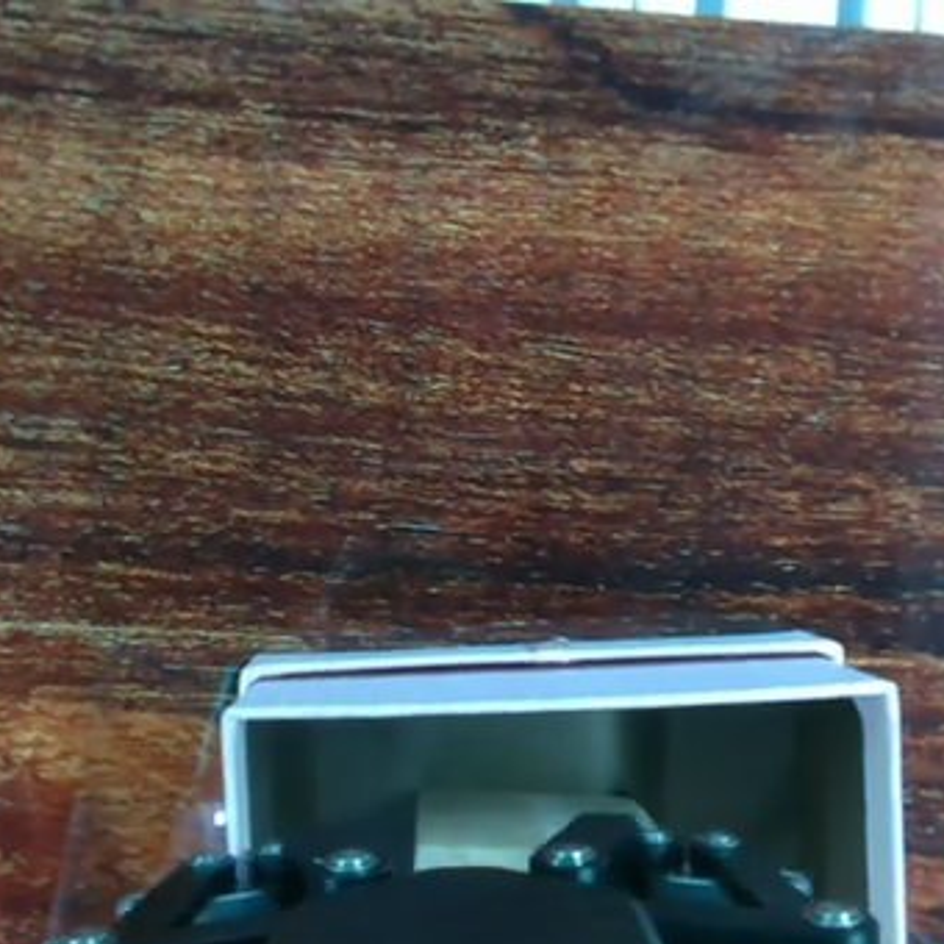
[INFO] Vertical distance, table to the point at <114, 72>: 0.0 in
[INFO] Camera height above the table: 13.6 in
